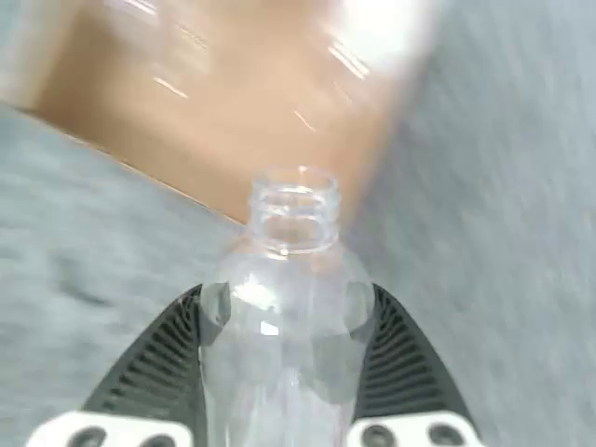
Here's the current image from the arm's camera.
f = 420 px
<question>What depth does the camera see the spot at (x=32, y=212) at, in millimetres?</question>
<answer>It's 227 mm away.</answer>
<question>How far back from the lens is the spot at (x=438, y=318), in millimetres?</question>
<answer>Approximately 256 mm.</answer>
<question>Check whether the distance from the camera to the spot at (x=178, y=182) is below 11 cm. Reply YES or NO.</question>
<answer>NO</answer>
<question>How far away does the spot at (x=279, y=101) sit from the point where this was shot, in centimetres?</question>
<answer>Around 24.8 cm.</answer>
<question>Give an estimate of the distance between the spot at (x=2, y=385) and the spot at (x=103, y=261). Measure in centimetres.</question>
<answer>Close to 8.5 cm.</answer>
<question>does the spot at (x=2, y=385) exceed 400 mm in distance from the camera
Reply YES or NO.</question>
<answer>NO</answer>
